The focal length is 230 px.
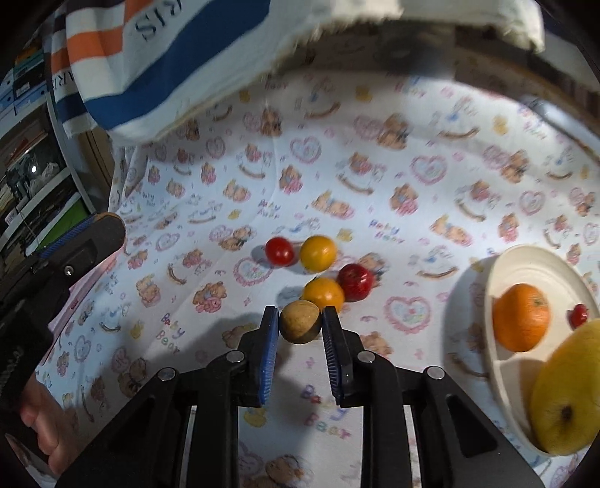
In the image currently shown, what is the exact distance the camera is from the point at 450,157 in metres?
0.17

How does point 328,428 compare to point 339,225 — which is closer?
point 328,428

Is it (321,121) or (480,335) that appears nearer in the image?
(480,335)

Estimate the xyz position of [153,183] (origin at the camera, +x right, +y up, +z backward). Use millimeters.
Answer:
(-261, 125, -335)

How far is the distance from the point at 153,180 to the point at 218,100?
0.828ft

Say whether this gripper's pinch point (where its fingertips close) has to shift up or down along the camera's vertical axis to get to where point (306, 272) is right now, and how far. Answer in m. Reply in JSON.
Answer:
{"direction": "up", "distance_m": 0.021}

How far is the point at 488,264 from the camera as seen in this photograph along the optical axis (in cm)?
16.4

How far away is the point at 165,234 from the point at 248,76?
0.21 m

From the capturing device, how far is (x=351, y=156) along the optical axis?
21.6 cm

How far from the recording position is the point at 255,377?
72 millimetres

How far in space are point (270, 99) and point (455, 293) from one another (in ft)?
0.83

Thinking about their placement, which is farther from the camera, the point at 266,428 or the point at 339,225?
the point at 339,225

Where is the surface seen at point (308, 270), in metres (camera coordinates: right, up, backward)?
(0.007, -0.014, -0.188)

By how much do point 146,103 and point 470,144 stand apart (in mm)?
353

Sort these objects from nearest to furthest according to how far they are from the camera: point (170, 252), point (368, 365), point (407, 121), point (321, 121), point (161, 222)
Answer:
point (368, 365), point (407, 121), point (321, 121), point (170, 252), point (161, 222)

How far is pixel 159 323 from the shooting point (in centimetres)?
16.3

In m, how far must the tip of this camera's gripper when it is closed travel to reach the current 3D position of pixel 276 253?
0.07

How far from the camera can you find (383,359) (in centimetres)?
7.7

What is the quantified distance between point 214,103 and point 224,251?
0.14 metres

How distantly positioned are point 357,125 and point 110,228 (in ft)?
0.69

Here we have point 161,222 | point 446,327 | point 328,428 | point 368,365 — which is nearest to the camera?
point 368,365

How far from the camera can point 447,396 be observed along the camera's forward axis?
5.3cm

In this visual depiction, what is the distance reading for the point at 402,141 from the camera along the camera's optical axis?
7.18 inches

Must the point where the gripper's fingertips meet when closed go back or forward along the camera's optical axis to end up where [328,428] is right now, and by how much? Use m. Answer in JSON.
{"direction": "back", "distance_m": 0.026}

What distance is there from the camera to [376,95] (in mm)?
160

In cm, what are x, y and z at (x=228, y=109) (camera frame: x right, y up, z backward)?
(-8.7, 17.3, -22.9)

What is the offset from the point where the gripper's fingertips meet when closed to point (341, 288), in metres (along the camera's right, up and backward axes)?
(0.028, 0.012, -0.030)
